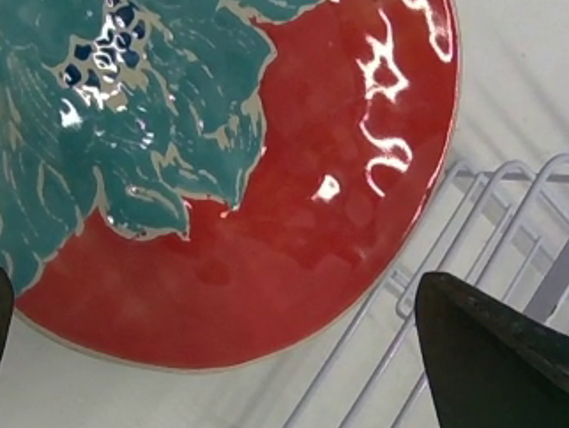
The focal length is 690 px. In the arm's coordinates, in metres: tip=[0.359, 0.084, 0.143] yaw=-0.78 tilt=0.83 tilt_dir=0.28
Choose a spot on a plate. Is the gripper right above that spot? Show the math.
Plate: at (188, 41)
Going straight down, the gripper lands at: (74, 198)
Error right in the image ≈ 0.045 m
Error up in the image ≈ 0.056 m
Image right, in the arm's axes = (cos(yaw), sin(yaw)) = (cos(-0.78), sin(-0.78)) = (0.711, -0.703)
Image up, in the arm's axes = (-sin(yaw), cos(yaw)) = (0.703, 0.711)
Move = error right × image right + error up × image up = 0.045 × (0.711, -0.703) + 0.056 × (0.703, 0.711) = (0.071, 0.008) m
New position = tip + move = (0.359, 0.084) + (0.071, 0.008) = (0.430, 0.092) m
Length of the move = √(0.071² + 0.008²) = 0.071 m
Lined up (within 0.02 m)? 0.071 ≥ 0.02, so no
